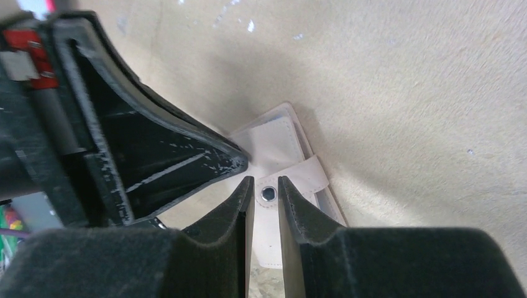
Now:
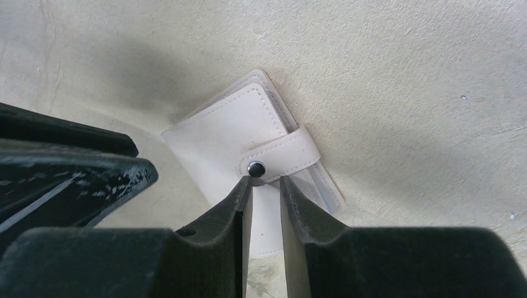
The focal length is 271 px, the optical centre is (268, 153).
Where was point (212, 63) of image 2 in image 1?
[254, 94]
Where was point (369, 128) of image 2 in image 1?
[376, 167]
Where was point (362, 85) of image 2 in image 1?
[371, 127]
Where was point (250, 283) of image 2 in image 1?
[261, 291]
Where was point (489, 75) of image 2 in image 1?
[497, 133]
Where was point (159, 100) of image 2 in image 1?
[213, 118]
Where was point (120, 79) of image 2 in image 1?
[190, 98]
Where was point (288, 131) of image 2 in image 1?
[305, 159]
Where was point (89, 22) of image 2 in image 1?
[178, 56]
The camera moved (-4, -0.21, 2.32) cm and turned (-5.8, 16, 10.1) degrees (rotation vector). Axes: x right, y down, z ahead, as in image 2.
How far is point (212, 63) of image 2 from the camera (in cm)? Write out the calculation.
Match in image 1: (254, 94)
Lens distortion: small
Corrected for the turn = (254, 94) rotated by (5.8, -16, -10.1) degrees = (160, 71)
Shift in x = 160 - 212 = -52 px
Pixels from centre = 160 - 268 = -108 px
Depth = (focal length * move right - pixels from centre * move ahead) / shift = (271 * (-4) - (-108) * 2.32) / (-52) = (-1084 - (-250.56)) / (-52) = -833.44 / (-52) = 16.0 cm
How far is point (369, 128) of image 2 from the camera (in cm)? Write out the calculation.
Match in image 1: (376, 167)
Lens distortion: small
Corrected for the turn = (376, 167) rotated by (5.8, -16, -10.1) degrees = (294, 128)
Shift in x = 294 - 369 = -75 px
Pixels from centre = 294 - 268 = 26 px
Depth = (focal length * move right - pixels from centre * move ahead) / shift = (271 * (-4) - 26 * 2.32) / (-75) = (-1084 - 60.32) / (-75) = -1144.32 / (-75) = 15.3 cm
